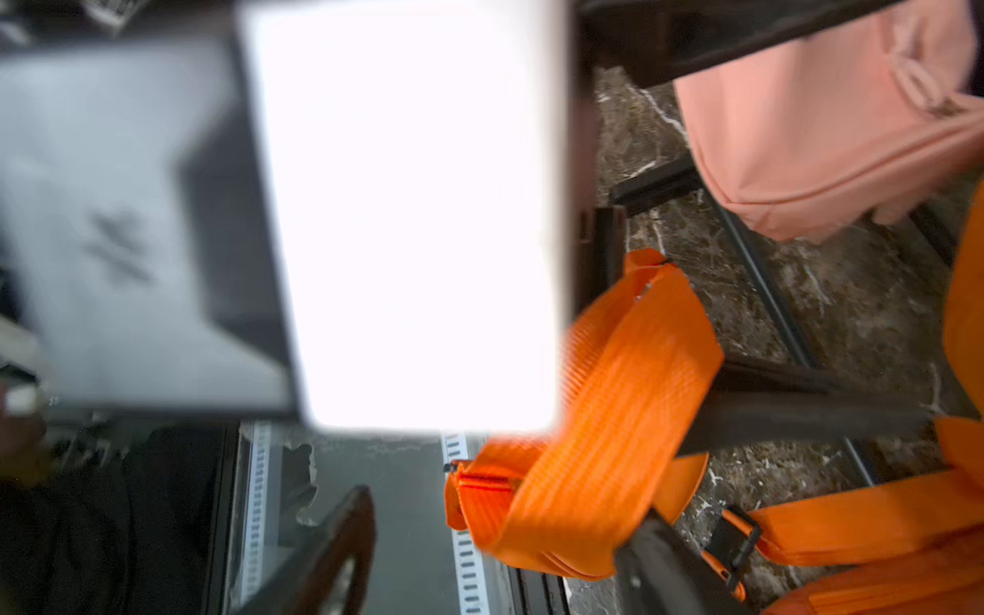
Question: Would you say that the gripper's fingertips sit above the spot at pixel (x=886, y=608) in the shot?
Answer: yes

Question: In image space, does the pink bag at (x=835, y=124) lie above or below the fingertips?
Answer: above

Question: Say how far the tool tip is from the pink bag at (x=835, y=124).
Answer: around 301 millimetres

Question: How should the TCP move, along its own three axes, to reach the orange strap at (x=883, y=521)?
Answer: right by 337 millimetres, down by 200 millimetres and forward by 127 millimetres

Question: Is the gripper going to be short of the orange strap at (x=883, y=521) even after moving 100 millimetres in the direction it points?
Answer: yes

